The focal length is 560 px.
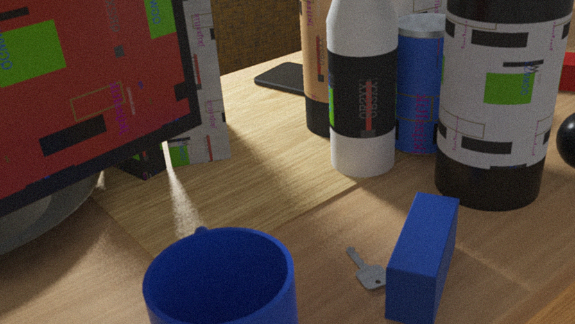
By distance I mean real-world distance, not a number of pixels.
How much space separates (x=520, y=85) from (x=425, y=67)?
0.338ft

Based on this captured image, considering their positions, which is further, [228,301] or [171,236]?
[171,236]

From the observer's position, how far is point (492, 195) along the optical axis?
1.475 ft

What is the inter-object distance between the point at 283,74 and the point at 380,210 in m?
0.316

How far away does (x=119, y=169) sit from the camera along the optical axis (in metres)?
0.557

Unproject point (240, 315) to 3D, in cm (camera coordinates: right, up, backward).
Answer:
(-2.9, -9.6, -34.9)

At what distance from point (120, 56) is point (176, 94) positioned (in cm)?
5.1

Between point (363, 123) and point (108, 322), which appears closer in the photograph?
point (108, 322)

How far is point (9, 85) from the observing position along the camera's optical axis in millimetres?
298

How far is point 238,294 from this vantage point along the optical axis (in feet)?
1.117

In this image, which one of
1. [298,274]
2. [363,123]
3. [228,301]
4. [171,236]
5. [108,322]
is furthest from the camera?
[363,123]

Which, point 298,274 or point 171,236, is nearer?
point 298,274

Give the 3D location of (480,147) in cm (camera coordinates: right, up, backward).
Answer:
(15.0, 1.1, -43.3)

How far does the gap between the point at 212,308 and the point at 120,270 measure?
0.380 ft

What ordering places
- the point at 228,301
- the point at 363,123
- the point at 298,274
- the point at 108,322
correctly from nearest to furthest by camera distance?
the point at 228,301, the point at 108,322, the point at 298,274, the point at 363,123

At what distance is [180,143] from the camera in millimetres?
541

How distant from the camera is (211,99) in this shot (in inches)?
20.69

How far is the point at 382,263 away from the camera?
0.412 meters

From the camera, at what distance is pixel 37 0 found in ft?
0.970

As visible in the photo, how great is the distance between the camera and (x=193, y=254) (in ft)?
1.043

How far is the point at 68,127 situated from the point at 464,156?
295 mm

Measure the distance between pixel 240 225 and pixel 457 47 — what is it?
219 mm

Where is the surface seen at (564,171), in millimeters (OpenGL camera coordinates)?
(248, -9, -501)
